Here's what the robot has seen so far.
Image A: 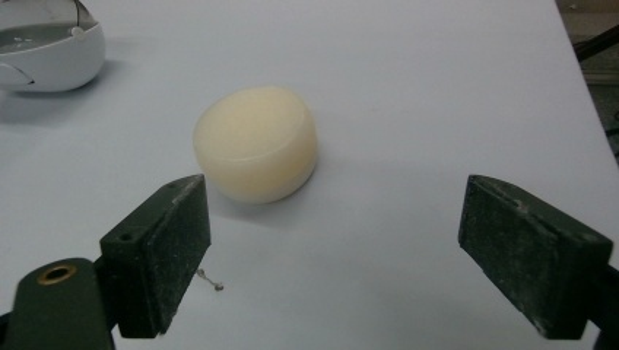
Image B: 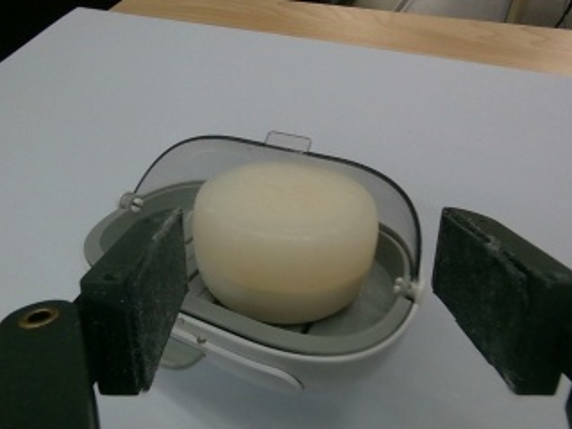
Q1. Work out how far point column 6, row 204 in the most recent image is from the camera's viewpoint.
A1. about 261 millimeters

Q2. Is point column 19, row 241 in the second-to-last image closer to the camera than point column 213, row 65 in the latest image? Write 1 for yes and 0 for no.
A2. 1

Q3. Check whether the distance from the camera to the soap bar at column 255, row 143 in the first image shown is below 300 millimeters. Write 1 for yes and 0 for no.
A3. 1

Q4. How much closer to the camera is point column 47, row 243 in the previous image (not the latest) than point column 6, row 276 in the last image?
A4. 42 millimeters

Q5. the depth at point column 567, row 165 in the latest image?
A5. about 203 millimeters

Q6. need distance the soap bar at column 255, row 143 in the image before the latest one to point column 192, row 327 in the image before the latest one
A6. about 87 millimeters

